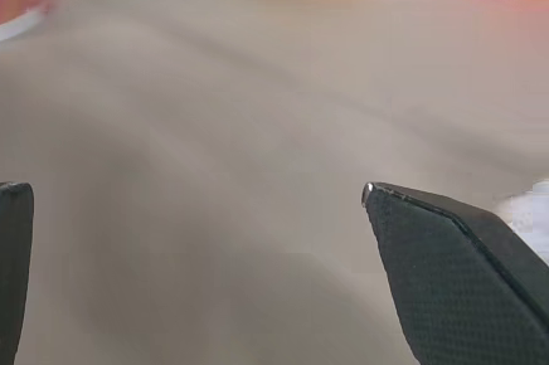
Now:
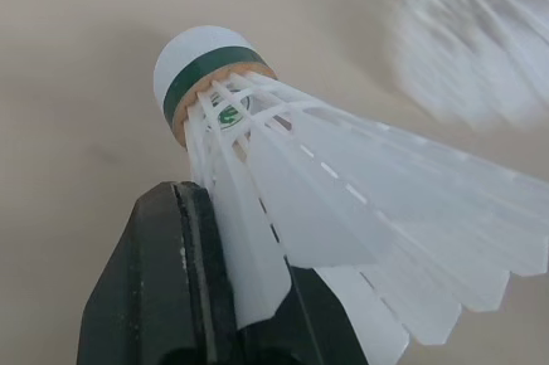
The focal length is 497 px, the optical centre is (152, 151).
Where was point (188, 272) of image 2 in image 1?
on the gripper
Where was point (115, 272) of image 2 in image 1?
on the gripper
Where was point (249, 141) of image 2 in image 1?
out of view
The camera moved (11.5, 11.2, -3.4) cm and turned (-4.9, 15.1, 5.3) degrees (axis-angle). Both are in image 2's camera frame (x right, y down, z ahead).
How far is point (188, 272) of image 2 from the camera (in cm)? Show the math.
In image 1: it moves with the camera, so can't triangulate
Estimated depth ≈ 6.5 cm
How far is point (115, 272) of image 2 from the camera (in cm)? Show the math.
In image 1: it moves with the camera, so can't triangulate
Estimated depth ≈ 6.8 cm
